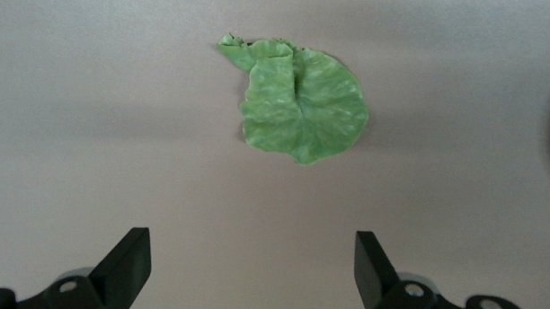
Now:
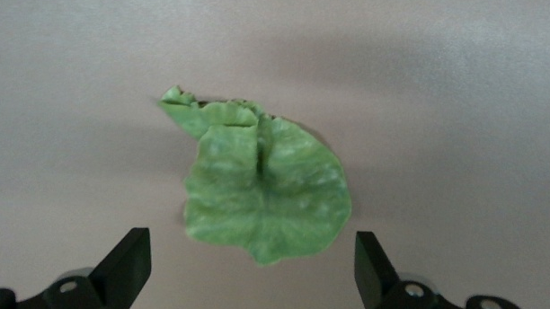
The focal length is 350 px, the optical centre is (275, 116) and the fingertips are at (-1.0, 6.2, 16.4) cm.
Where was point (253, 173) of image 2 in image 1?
[292, 91]
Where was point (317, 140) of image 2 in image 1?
[338, 62]
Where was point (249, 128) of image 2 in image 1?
[286, 57]
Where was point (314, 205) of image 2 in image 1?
[339, 111]
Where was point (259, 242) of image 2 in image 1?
[301, 146]
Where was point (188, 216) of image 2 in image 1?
[246, 131]
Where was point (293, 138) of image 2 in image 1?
[320, 62]
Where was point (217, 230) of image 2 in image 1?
[269, 138]
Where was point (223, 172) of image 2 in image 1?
[270, 94]
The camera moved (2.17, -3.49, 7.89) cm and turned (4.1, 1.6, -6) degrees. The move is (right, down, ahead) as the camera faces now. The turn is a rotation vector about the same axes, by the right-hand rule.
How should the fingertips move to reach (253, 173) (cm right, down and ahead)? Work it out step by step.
Match in image 1: (292, 91)
Lens distortion: small
With the camera's turn undone = (292, 91) rotated by (-4.1, -1.6, 6) degrees = (283, 117)
Shift in y = 117 − 173 = -56 px
Pixels from centre = 117 − 116 = 1 px
Depth = (focal length × move down − pixels from centre × move ahead) / shift = (350 × (-3.49) − 1 × 7.89) / (-56) = (-1221.5 − 7.89) / (-56) = -1229.39 / (-56) = 22.0 cm
Right of the camera = (x − centre x) × depth / focal length = (253 − 275) × 22.0 / 350 = -1.4 cm
Down from the camera = (y − centre y) × depth / focal length = (173 − 116) × 22.0 / 350 = 3.6 cm
From the fingertips = (right, down, depth) − fingertips = (-1.4, 3.6, 22.0) − (-1.0, 6.2, 16.4) = (-0.4, -2.6, 5.6) cm
Is that point where the fingertips would close? no
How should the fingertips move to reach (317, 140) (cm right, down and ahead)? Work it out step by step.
Match in image 1: (338, 62)
Lens distortion: small
With the camera's turn undone = (338, 62) rotated by (-4.1, -1.6, 6) degrees = (331, 94)
Shift in y = 94 − 140 = -46 px
Pixels from centre = 94 − 116 = -22 px
Depth = (focal length × move down − pixels from centre × move ahead) / shift = (350 × (-3.49) − (-22) × 7.89) / (-46) = (-1221.5 − (-173.58)) / (-46) = -1047.92 / (-46) = 22.8 cm
Right of the camera = (x − centre x) × depth / focal length = (317 − 275) × 22.8 / 350 = 2.7 cm
Down from the camera = (y − centre y) × depth / focal length = (140 − 116) × 22.8 / 350 = 1.6 cm
From the fingertips = (right, down, depth) − fingertips = (2.7, 1.6, 22.8) − (-1.0, 6.2, 16.4) = (3.7, -4.6, 6.4) cm
Is that point where the fingertips would close? no
